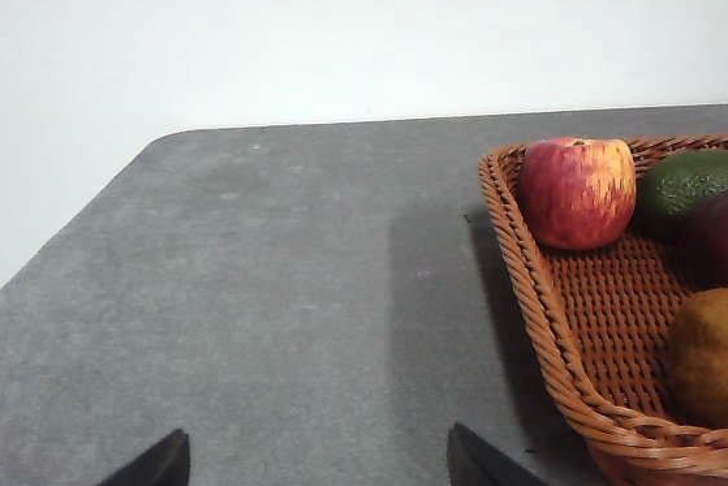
What left/right and up/down correction puts the green fruit at (681, 184) dead ahead of the jaws?
22.0 centimetres right / 1.1 centimetres up
Need depth of the green fruit at (681, 184) from the camera.
36.4 centimetres
The yellow-brown fruit at (701, 356) is how far from the camera?
24.7 centimetres
Where along the depth axis is the basket at (546, 301), counting from the camera?
26.0 centimetres
